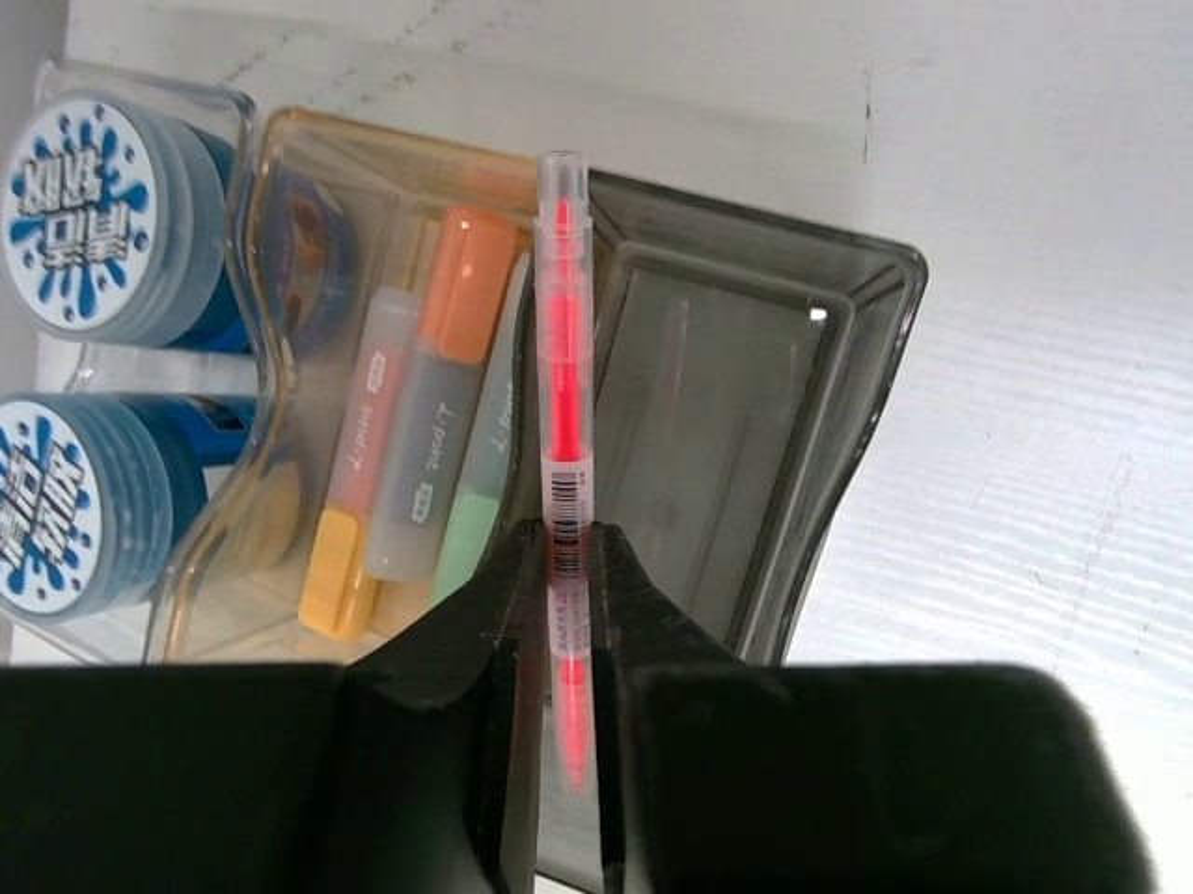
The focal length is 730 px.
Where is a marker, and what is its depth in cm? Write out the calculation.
Location: (478, 241)
Opposite edges: (396, 579), (485, 212)
Span in pixels = √((485 − 396)² + (579 − 212)²) = 378 px
Real span ≈ 11.5 cm
Distance from the camera = focal length × real span ÷ span in pixels = 730 × 11.5 ÷ 378 = 22.2 cm
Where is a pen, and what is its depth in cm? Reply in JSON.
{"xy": [562, 224], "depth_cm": 11.4}
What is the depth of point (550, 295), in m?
0.12
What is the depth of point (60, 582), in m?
0.19
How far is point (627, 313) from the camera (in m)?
0.22
